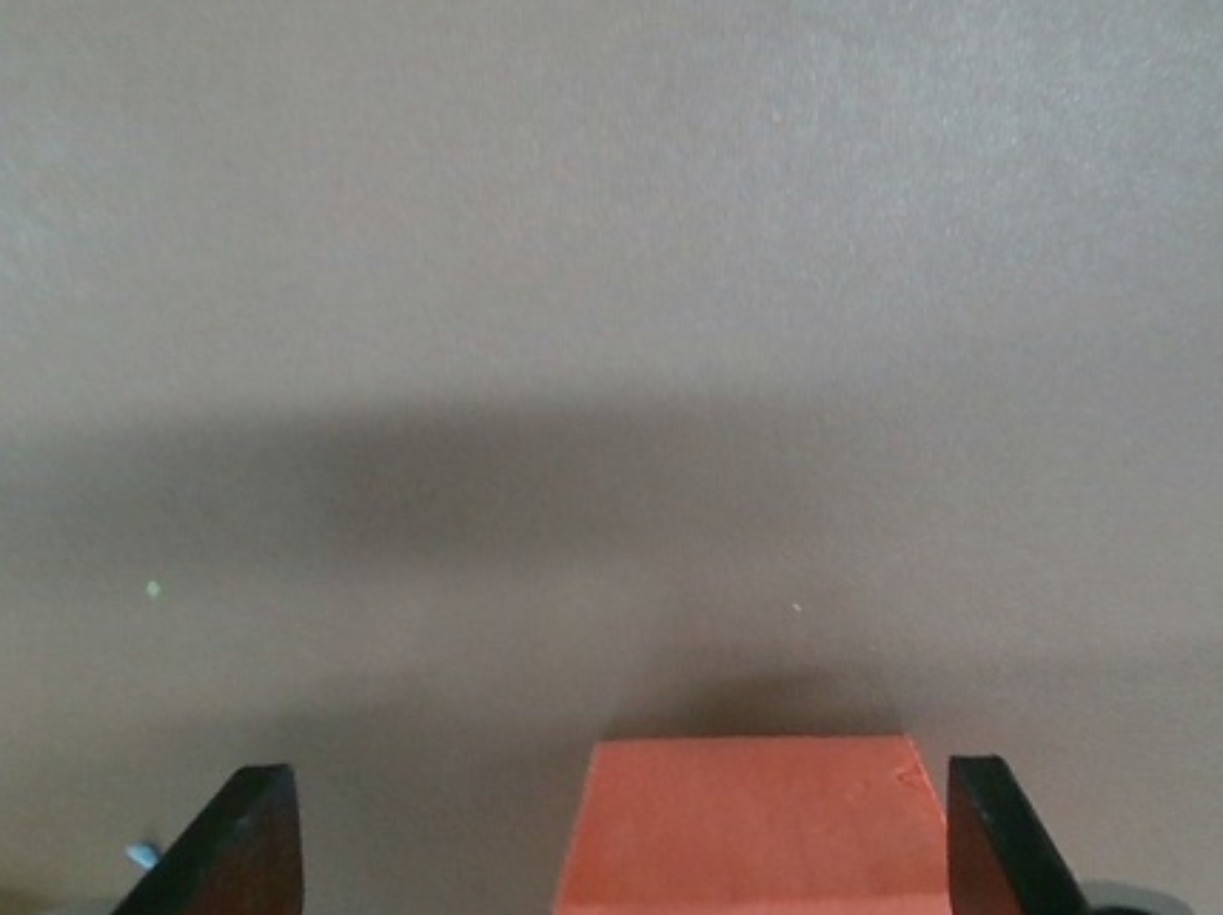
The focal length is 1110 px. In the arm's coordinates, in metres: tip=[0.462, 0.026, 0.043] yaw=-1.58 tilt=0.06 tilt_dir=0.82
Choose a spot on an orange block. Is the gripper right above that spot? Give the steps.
Orange block: pixel (754, 896)
Where the gripper would land: (649, 671)
Offset right in the picture ≈ 0.019 m
Offset up in the picture ≈ -0.018 m
Picture right, in the arm's axes = (cos(yaw), sin(yaw)) = (cos(-1.58), sin(-1.58)) = (-0.009, -1.000)
Picture up, in the arm's axes = (-sin(yaw), cos(yaw)) = (1.000, -0.009)
Move = offset right × picture right + offset up × picture up = 0.019 × (-0.009, -1.000) + (-0.018) × (1.000, -0.009) = (-0.018, -0.019) m
Goal = tip + move = (0.462, 0.026) + (-0.018, -0.019) = (0.444, 0.007) m
Length of the move = √((-0.018)² + (-0.019)²) = 0.026 m
Lined up (within 0.02 m)? 0.026 ≥ 0.02, so no
